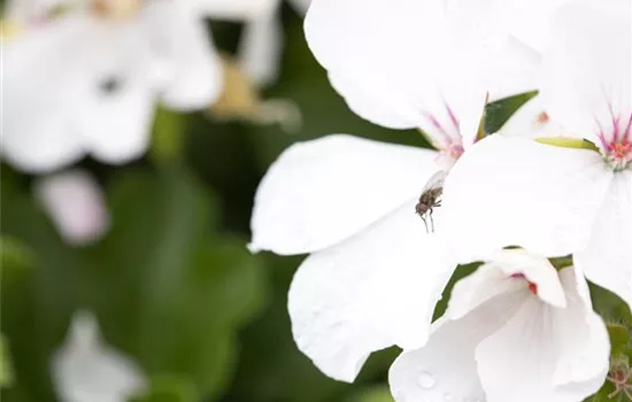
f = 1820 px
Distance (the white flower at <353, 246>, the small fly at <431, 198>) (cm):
1.2
